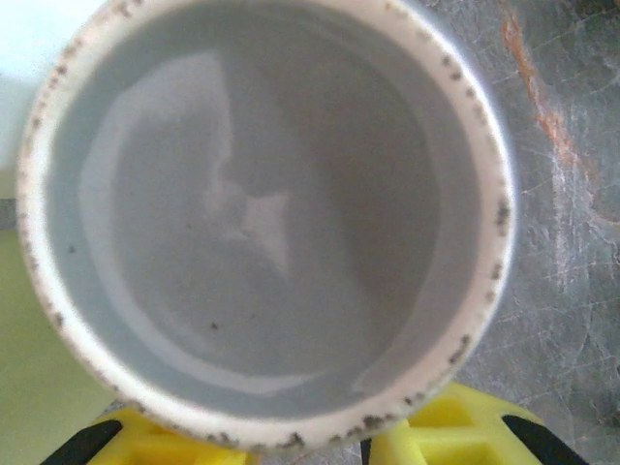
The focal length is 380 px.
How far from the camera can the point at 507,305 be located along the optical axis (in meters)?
0.139

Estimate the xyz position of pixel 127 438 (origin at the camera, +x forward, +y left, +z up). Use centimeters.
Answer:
(6.3, 3.0, -3.4)

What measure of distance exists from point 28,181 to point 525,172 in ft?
0.457

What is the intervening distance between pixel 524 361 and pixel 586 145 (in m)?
0.080

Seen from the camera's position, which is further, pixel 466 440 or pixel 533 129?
pixel 533 129

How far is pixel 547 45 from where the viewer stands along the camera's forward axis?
123 millimetres

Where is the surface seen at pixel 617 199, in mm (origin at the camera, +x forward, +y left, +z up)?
(129, -107, 12)

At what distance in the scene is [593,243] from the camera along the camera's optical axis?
13.2 centimetres

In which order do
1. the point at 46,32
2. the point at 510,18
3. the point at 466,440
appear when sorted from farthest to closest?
the point at 510,18 → the point at 46,32 → the point at 466,440

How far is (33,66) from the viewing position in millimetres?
88

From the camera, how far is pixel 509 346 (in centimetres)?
14.2

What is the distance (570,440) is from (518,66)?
0.460 feet

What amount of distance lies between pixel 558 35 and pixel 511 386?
0.125m

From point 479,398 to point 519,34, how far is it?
11.5 centimetres

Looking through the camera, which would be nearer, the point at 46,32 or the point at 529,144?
the point at 46,32

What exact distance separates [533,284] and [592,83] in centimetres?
7.0

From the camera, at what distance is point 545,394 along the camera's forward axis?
14.4cm

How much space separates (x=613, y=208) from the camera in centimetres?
13.0

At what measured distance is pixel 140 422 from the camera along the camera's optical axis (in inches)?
2.67

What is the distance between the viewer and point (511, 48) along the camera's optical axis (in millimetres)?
124

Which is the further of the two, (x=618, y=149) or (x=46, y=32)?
(x=618, y=149)

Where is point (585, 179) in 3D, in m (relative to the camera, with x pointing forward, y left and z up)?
(0.129, -0.096, 0.018)

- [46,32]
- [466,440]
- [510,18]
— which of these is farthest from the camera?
[510,18]
